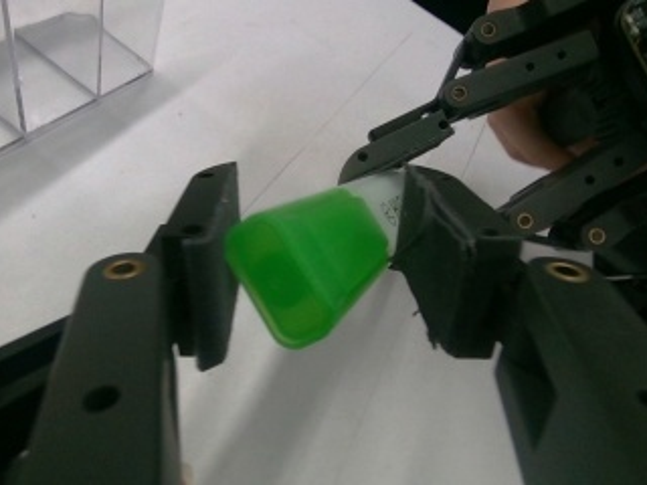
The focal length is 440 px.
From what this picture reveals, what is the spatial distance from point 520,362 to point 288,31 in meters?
0.295

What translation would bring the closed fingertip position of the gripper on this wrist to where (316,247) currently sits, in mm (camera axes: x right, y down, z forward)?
(2, 6, -20)

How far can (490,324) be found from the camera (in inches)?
3.54

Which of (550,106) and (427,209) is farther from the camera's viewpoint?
(550,106)

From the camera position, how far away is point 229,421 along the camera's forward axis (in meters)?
0.155

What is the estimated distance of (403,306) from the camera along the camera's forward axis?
0.219m

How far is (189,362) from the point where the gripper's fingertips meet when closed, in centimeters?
8.6

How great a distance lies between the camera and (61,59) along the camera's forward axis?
17.0cm

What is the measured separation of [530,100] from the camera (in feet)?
0.592

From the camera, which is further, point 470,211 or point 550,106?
point 550,106

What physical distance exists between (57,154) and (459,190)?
0.169 metres

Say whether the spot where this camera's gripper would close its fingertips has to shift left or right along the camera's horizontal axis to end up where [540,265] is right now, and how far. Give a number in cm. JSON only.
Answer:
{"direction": "right", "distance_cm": 4.2}

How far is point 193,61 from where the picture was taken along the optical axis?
0.826 feet

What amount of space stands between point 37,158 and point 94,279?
0.140 metres

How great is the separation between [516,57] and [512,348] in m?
0.104

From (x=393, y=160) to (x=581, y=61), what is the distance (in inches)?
2.62

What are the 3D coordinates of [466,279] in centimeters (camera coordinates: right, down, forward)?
(2.7, 0.7, 8.6)

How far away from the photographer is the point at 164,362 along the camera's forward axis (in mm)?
60

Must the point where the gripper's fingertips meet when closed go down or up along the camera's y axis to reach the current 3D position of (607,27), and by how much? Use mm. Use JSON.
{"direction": "up", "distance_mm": 64}

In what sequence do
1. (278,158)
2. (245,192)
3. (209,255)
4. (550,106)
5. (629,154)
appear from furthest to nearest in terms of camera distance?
(278,158) > (245,192) > (550,106) > (629,154) > (209,255)

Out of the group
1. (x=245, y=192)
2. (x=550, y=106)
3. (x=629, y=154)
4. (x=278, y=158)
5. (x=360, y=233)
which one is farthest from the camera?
(x=278, y=158)

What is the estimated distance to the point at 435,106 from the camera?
0.149 m

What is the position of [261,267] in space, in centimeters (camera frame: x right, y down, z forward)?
(-1.2, 0.5, 8.6)

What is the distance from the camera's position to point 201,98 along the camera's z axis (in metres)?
0.239

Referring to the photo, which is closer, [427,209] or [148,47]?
[427,209]

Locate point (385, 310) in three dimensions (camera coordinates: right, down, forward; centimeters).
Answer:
(2.9, 3.2, 21.3)

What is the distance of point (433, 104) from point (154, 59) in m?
0.162
